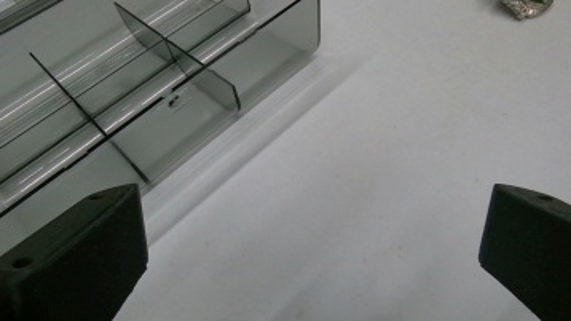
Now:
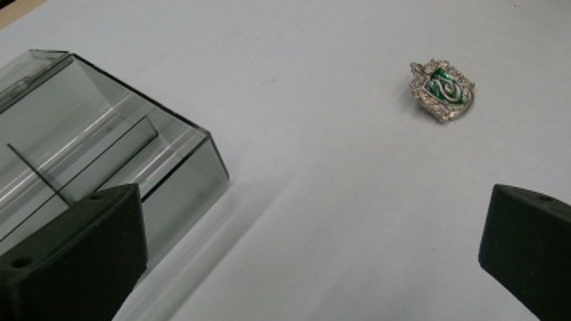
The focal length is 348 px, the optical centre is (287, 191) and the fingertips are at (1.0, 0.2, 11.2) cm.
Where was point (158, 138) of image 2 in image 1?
[246, 15]
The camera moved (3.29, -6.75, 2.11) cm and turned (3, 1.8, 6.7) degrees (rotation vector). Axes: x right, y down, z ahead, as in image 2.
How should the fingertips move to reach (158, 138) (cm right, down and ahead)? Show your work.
In image 1: (246, 15)
Lens distortion: small
With the camera's turn undone = (246, 15) rotated by (-3, -1.8, -6.7) degrees = (217, 43)
Shift in y = 43 - 138 = -95 px
Pixels from centre = 43 - 191 = -148 px
Depth = (focal length * move down - pixels from centre * move ahead) / shift = (348 * (-6.75) - (-148) * 2.11) / (-95) = (-2349 - (-312.28)) / (-95) = -2036.72 / (-95) = 21.4 cm
Right of the camera = (x - centre x) * depth / focal length = (158 - 287) * 21.4 / 348 = -7.9 cm
Down from the camera = (y - centre y) * depth / focal length = (138 - 191) * 21.4 / 348 = -3.3 cm
From the fingertips = (right, down, depth) - fingertips = (-7.9, -3.3, 21.4) - (1.0, 0.2, 11.2) = (-8.9, -3.5, 10.2) cm
Would the fingertips close on that exact spot? no
